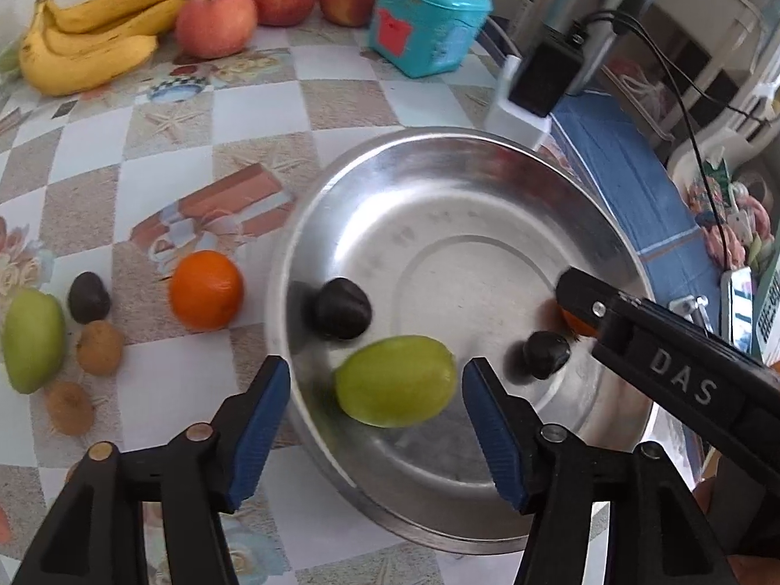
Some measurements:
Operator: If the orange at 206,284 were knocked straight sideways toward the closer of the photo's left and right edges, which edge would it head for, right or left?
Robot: left
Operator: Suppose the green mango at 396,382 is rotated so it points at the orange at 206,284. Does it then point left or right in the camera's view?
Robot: left
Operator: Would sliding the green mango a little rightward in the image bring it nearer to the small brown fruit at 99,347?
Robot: no
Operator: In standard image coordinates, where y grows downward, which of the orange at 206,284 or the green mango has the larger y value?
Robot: the green mango
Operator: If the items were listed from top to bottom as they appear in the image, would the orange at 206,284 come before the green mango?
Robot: yes
